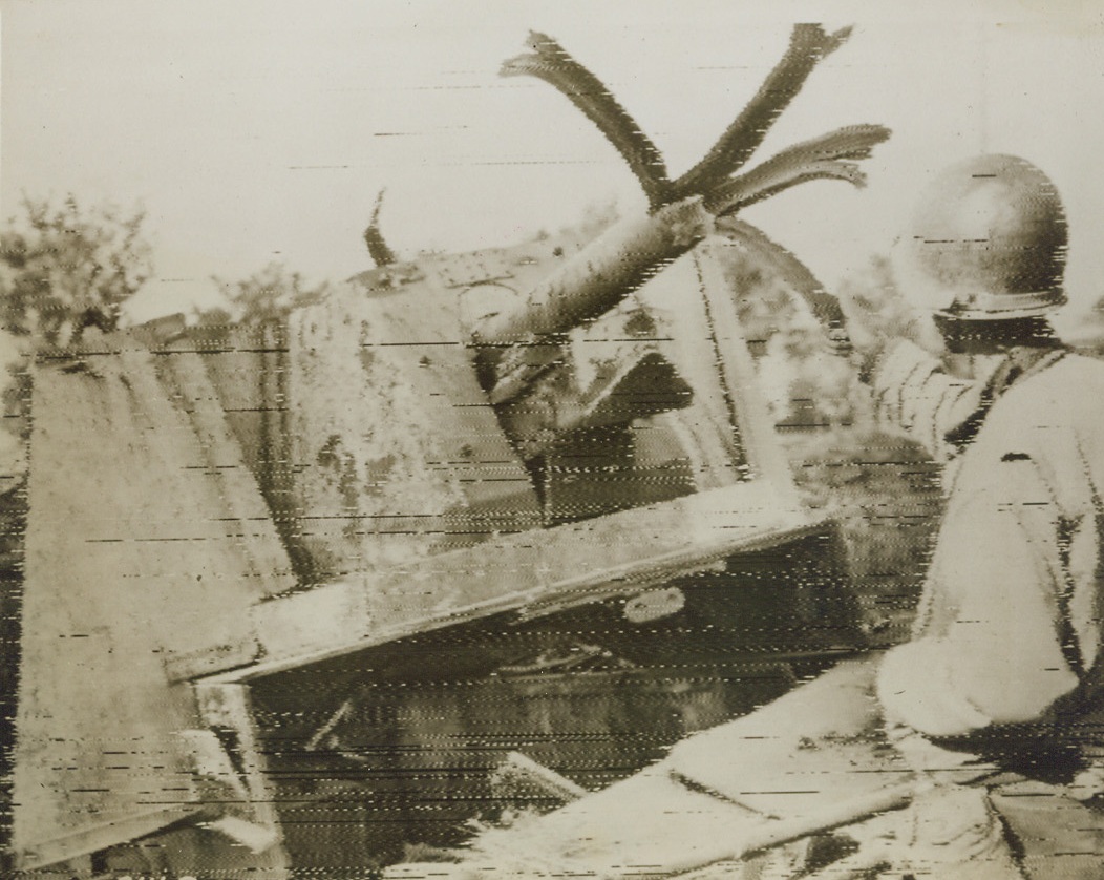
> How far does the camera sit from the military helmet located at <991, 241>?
1322mm
